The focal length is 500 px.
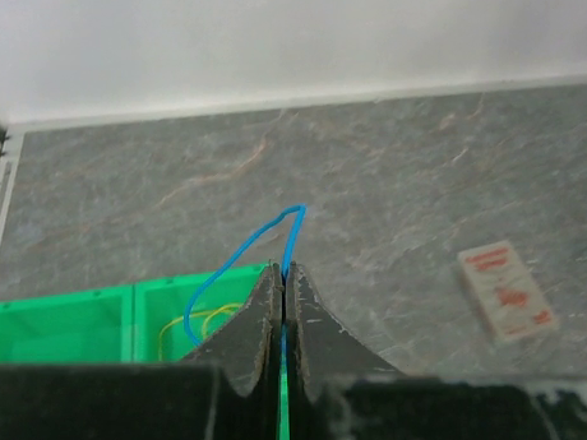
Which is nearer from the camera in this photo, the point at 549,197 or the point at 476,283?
the point at 476,283

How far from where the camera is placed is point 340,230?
0.62m

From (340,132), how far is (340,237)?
0.17 m

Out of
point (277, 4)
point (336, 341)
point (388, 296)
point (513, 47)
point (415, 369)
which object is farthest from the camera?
point (513, 47)

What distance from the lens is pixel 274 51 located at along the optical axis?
0.68 m

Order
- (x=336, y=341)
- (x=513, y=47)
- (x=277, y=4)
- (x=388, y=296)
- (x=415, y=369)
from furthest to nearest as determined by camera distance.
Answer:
(x=513, y=47) → (x=277, y=4) → (x=388, y=296) → (x=415, y=369) → (x=336, y=341)

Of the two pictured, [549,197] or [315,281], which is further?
[549,197]

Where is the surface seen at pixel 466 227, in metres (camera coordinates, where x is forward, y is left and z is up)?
(0.623, -0.215, -0.010)

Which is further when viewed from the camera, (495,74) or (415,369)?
(495,74)

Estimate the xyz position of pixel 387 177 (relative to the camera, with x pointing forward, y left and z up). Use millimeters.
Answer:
(664, -124, 56)

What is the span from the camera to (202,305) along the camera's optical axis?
1.795ft

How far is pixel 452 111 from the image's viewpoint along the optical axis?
728 millimetres

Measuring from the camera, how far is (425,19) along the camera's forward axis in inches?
26.32

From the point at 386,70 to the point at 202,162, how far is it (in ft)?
0.99

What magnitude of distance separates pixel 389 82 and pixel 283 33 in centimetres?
18.7

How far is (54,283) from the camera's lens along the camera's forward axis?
58.4 cm

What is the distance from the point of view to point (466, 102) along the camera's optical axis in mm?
737

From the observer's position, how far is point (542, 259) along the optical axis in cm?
59.8

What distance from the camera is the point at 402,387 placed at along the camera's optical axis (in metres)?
0.03

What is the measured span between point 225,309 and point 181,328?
52 millimetres

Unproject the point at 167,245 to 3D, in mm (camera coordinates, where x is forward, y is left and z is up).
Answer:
(611, 154, -31)

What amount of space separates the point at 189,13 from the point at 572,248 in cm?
55.3

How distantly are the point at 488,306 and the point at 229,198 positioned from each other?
33.5cm
